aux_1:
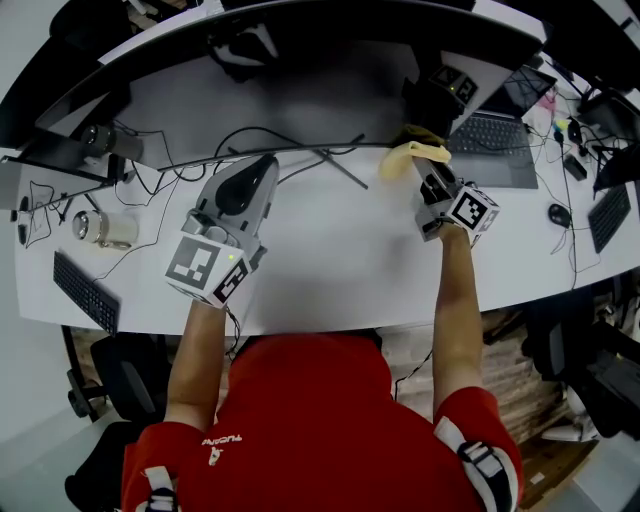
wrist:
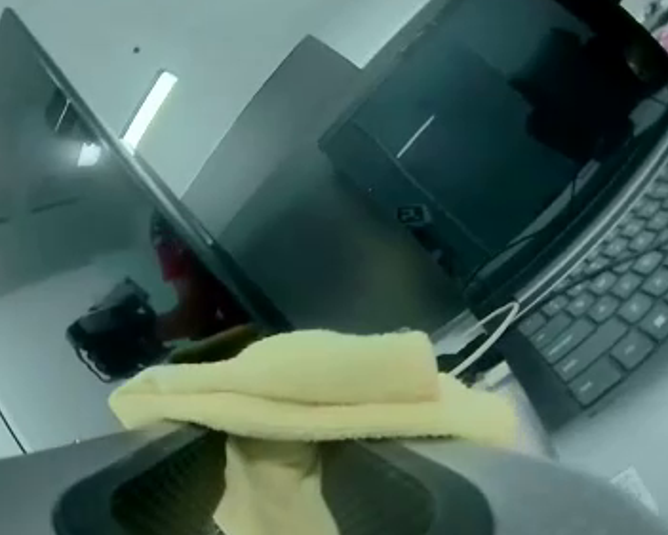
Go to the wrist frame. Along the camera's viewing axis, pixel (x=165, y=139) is two hundred ninety-three centimetres out.
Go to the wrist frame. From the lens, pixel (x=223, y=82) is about two hundred eighty-nine centimetres away.
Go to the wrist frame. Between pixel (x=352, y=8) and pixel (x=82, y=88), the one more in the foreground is pixel (x=82, y=88).
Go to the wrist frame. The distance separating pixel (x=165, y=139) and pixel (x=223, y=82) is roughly one hundred one centimetres.
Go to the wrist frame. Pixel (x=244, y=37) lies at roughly two hundred fifty-seven centimetres from the camera.
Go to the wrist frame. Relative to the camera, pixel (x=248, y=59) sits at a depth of two hundred eighty-five centimetres.
